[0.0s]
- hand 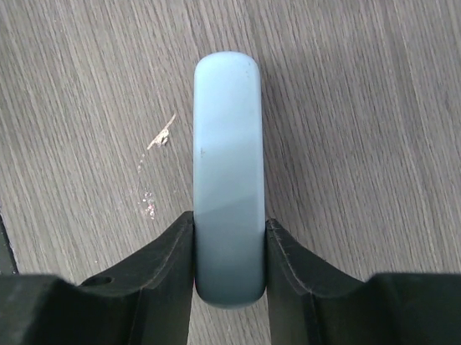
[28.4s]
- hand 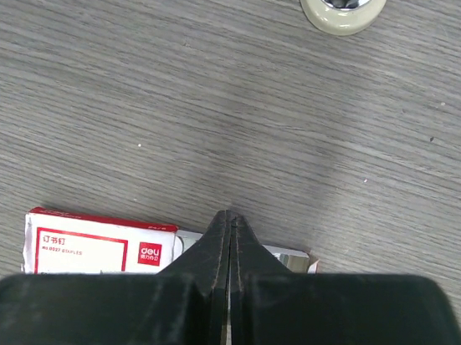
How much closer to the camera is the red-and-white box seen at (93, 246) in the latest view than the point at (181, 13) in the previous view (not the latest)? 2.4 cm
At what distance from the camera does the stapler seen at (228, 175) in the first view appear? 12.4 cm
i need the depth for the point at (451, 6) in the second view 14.5 cm
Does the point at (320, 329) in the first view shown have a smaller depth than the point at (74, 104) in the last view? yes
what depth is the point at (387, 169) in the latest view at 15.1 cm
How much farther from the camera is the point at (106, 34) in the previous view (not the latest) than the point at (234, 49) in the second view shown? 2.3 cm
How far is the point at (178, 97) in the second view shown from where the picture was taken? 15.2 cm
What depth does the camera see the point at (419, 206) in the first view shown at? 16.8 cm
